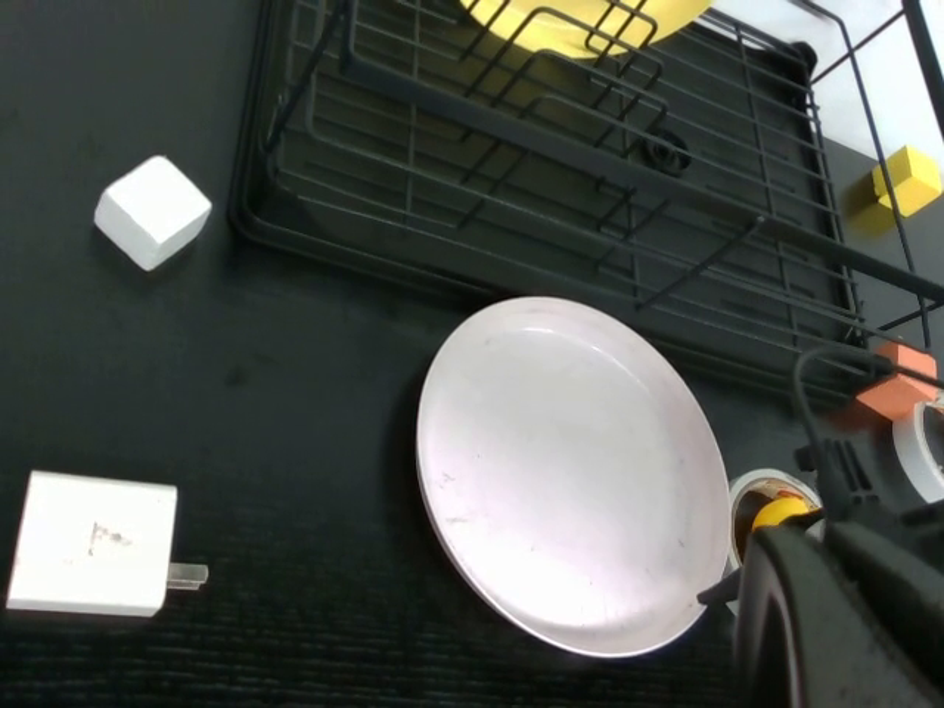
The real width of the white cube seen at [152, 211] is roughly 4.7 cm.
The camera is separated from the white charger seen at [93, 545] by 33.9 cm.
